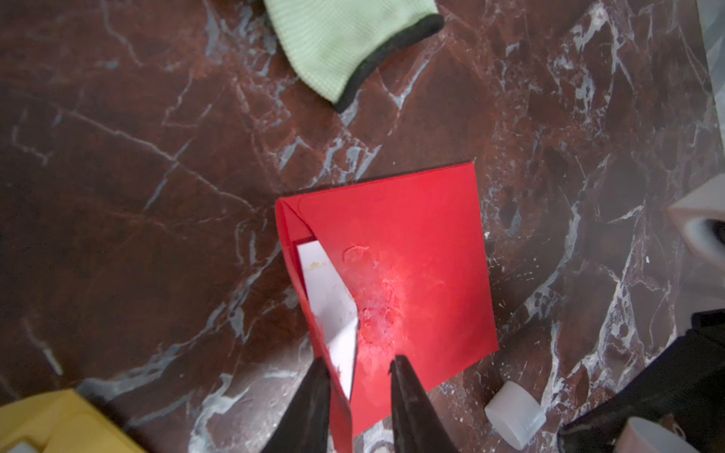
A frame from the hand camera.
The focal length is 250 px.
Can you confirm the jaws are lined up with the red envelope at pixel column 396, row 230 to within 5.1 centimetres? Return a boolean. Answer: true
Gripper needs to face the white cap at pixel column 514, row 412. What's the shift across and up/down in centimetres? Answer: right by 8.7, then down by 6.5
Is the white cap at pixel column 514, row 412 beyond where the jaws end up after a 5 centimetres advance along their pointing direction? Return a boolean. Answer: false
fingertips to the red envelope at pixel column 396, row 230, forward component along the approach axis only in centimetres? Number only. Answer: 5.0
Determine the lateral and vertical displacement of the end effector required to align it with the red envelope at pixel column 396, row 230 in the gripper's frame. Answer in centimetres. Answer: right by 1.8, then up by 2.9
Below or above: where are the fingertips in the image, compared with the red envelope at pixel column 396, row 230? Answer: below
